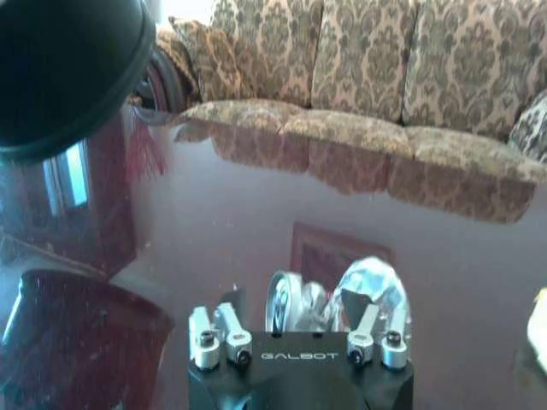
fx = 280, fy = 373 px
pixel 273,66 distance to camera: 1.77 m
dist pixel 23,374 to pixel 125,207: 0.25 m
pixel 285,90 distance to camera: 1.77 m
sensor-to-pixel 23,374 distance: 0.21 m
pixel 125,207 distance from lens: 0.43 m
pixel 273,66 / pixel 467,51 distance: 1.08 m
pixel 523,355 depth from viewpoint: 0.25 m
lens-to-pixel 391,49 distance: 1.59 m
